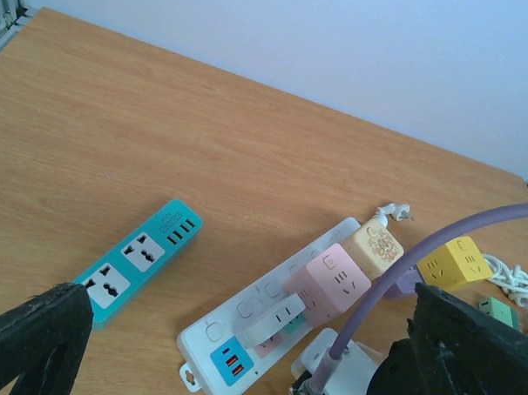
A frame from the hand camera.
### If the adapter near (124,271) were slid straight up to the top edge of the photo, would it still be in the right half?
no

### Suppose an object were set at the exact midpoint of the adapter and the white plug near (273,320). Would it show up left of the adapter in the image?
no

